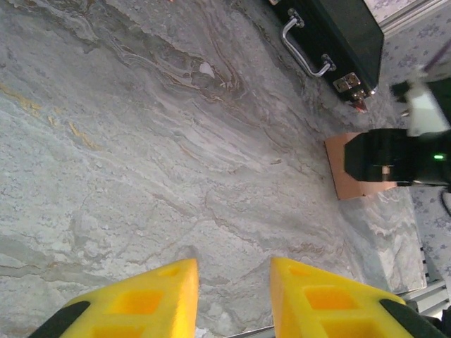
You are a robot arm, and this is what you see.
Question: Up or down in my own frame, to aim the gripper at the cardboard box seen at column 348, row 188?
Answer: down

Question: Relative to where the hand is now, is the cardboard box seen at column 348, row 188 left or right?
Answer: right

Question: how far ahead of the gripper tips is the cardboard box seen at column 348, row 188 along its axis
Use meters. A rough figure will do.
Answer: 0.31 meters

